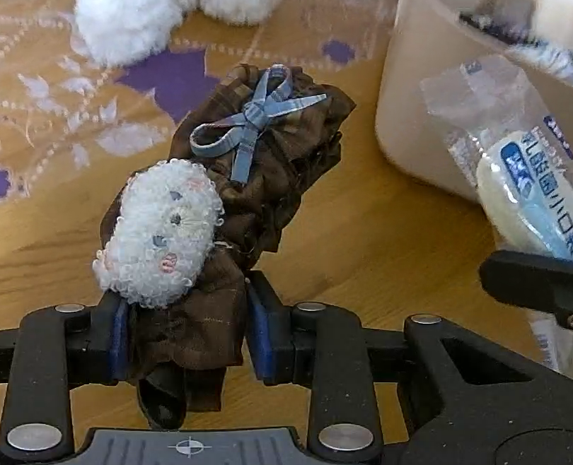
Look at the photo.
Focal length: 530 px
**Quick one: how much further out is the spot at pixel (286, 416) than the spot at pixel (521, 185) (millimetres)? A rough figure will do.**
80

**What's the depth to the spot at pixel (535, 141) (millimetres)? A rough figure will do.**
160

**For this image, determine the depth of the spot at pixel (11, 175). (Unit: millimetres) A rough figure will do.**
271

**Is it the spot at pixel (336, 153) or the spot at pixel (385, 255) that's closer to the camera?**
spot at pixel (336, 153)

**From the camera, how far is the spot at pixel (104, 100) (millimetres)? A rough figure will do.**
307

